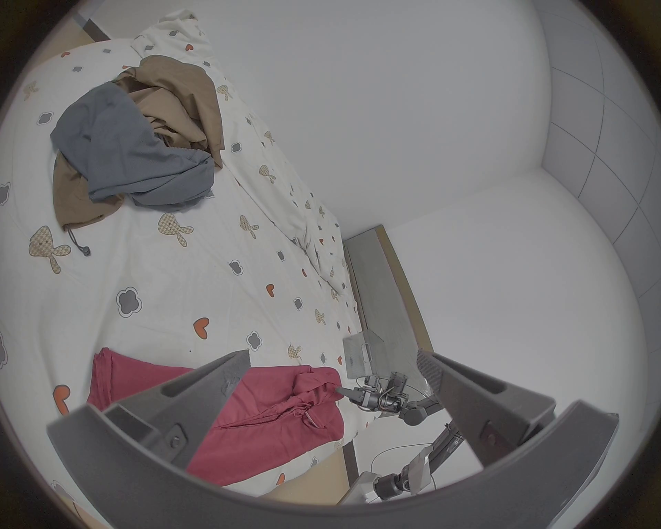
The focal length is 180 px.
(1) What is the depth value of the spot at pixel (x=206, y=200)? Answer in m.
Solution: 0.410 m.
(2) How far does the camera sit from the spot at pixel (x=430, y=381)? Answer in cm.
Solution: 7.6 cm.
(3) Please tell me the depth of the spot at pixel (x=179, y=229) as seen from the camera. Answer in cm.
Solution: 31.1 cm.
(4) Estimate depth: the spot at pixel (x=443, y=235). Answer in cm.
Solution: 145.5 cm.
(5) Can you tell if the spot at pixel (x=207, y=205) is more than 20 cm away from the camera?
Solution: Yep.
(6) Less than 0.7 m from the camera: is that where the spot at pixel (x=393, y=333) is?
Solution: Nope.
